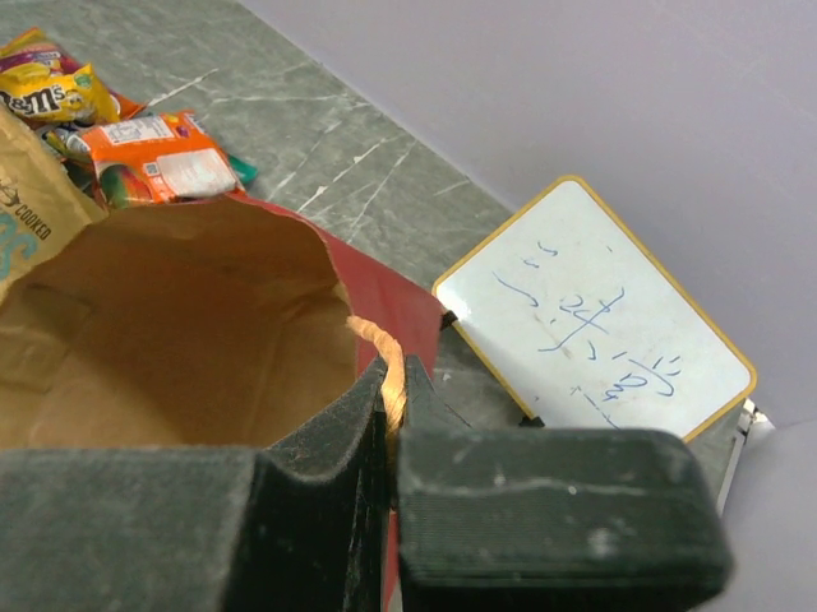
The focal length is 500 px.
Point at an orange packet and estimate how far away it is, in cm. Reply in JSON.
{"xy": [151, 160], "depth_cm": 48.5}
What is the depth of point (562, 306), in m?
0.542
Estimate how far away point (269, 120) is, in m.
0.642
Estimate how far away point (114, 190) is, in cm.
46.0
